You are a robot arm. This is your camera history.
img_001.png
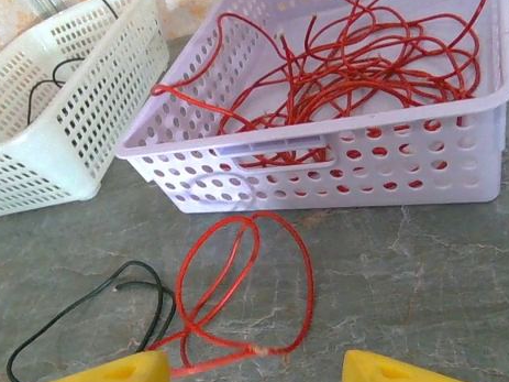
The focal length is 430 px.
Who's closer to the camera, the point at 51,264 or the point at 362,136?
Closer: the point at 362,136
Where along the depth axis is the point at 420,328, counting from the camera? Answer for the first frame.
Estimated at 22 cm.
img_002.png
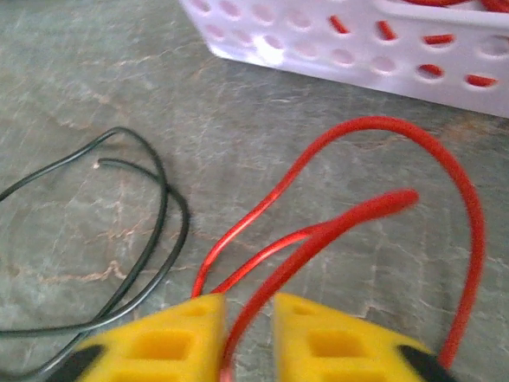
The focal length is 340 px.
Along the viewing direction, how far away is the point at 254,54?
Somewhere near 15 cm.
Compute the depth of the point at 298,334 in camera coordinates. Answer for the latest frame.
Depth: 7 cm.
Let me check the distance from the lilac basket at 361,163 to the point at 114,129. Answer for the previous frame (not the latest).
My estimate is 31 cm.
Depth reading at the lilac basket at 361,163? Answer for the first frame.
Around 25 cm.
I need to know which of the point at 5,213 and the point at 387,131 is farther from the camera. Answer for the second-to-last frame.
The point at 5,213, by depth.
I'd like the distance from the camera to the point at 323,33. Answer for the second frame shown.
About 12 cm.
